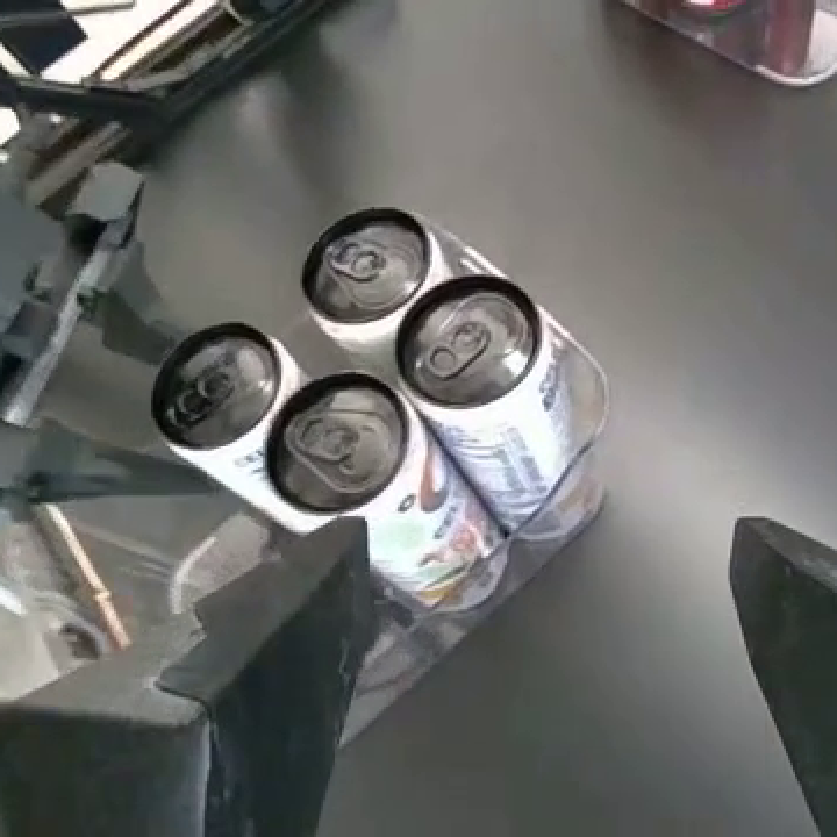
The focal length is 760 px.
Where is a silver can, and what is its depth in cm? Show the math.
Pixel: (480, 349)
Edges: (449, 449), (566, 364)
Apparent span = √((566 - 449)² + (449 - 364)²) = 145 px
Physical span ≈ 5.2 cm
Depth = focal length × physical span / apparent span = 760 × 5.2 / 145 = 27.3 cm
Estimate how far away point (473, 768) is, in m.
0.362
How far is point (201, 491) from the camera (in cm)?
33.5
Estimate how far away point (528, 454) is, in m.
0.286
